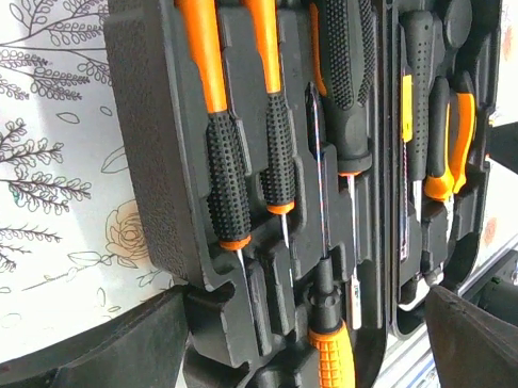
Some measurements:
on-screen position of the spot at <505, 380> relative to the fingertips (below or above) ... below
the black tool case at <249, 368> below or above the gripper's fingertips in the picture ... below
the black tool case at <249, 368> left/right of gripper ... left
